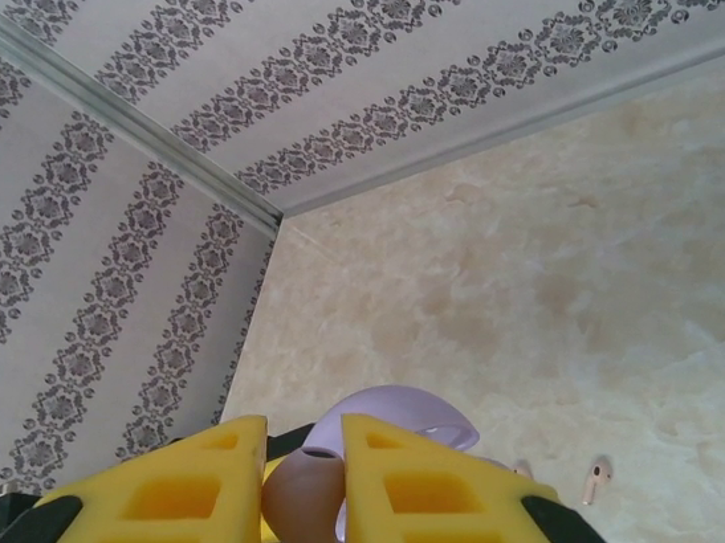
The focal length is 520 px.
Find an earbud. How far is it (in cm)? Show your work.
Pixel: (599, 476)
Edges: (583, 496), (609, 461)
Span in pixels = sqrt((609 - 583)**2 + (496 - 461)**2) = 44 px
True span ~ 3.3 cm
Depth = focal length * true span / span in pixels = 520 * 3.3 / 44 = 39.0 cm
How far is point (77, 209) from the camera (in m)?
0.76
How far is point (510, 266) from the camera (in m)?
0.53
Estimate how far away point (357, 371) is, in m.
0.61
